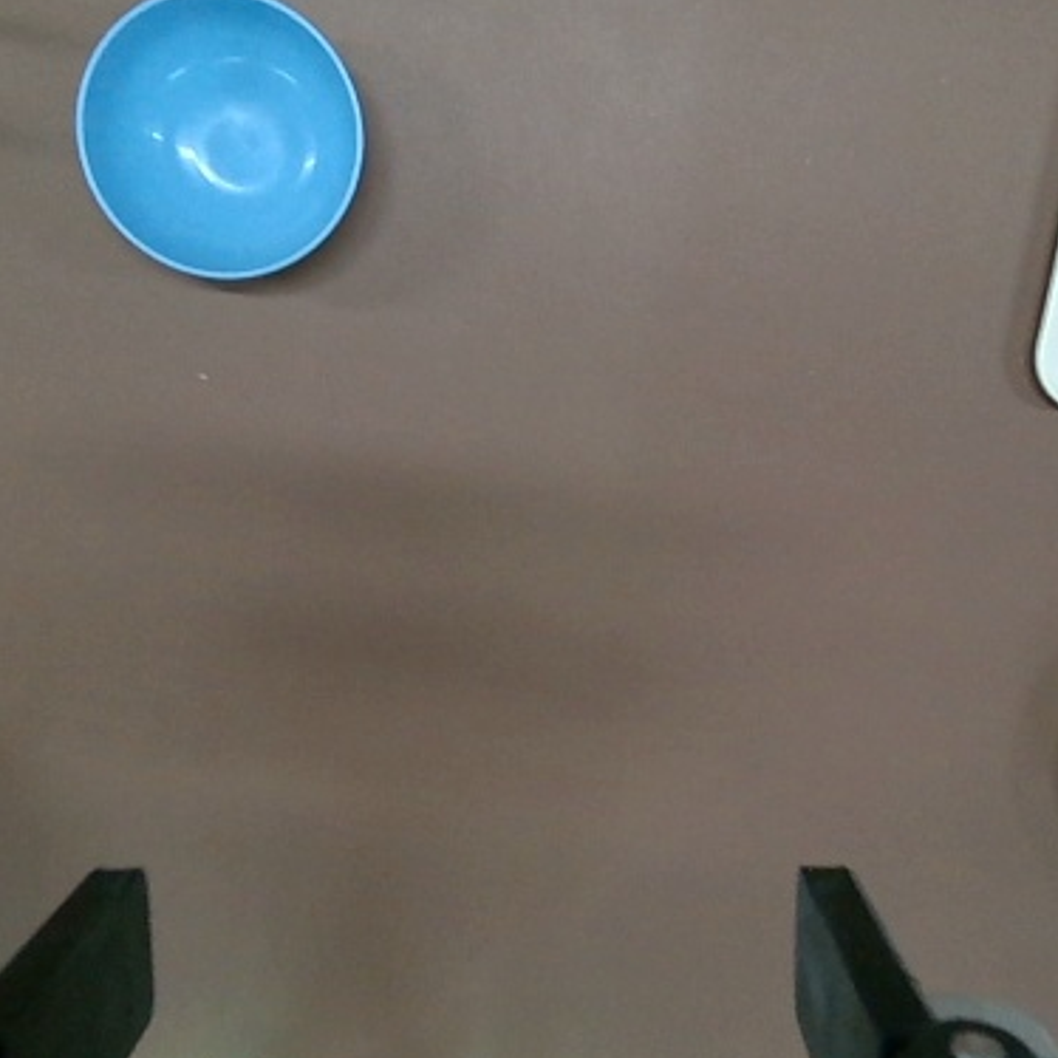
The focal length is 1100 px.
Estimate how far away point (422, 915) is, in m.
0.67
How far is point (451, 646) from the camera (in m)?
0.63
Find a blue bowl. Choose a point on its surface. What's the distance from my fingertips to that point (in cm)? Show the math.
Where the fingertips would meet: pixel (478, 890), depth ≈ 16.4 cm
Blue bowl: pixel (222, 134), depth ≈ 55.2 cm
Ahead = object depth − fingertip depth = 55.2 − 16.4 = 38.8 cm
Right of the fingertips ≈ -15.4 cm
Down from the fingertips ≈ -23.5 cm
Total distance = √(ahead² + right² + down²) = √(38.8² + (-15.4)² + (-23.5)²) = 47.9 cm
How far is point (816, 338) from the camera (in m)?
0.61
